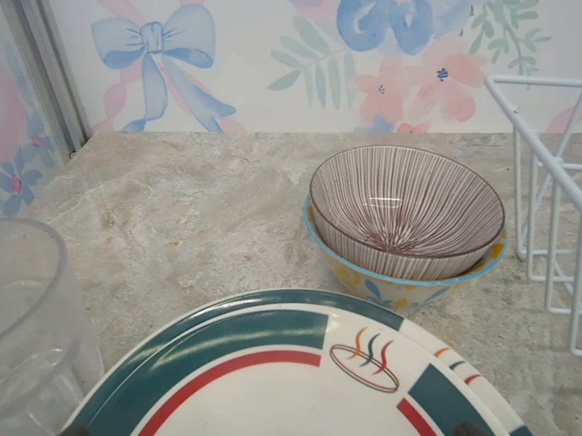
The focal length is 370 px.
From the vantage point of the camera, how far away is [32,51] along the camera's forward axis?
40.0 centimetres

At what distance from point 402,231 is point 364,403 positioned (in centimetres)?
13.6

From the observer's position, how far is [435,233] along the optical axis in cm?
26.6

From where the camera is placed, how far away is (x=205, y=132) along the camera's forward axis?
0.454m

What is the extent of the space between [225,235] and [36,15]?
0.320m

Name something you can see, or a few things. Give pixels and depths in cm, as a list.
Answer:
- purple-striped bowl (402,212): 28.3 cm
- yellow-blue floral bowl (391,286): 20.0 cm

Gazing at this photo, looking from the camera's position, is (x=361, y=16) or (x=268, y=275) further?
(x=361, y=16)

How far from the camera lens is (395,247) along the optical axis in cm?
26.6

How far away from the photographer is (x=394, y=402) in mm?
169

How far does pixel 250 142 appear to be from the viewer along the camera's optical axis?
1.422 feet

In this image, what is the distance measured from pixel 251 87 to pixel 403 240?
0.897 ft

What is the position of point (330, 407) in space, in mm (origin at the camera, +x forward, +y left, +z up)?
(169, -18, -83)

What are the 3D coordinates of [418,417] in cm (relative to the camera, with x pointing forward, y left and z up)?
(16.3, -5.6, -8.3)

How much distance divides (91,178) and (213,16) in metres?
0.210

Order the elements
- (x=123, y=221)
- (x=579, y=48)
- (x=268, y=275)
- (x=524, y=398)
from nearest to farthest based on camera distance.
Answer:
1. (x=524, y=398)
2. (x=268, y=275)
3. (x=123, y=221)
4. (x=579, y=48)

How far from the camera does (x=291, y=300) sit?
20.0 centimetres

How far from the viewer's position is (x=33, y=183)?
0.415 m

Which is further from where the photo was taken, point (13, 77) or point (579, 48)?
point (579, 48)
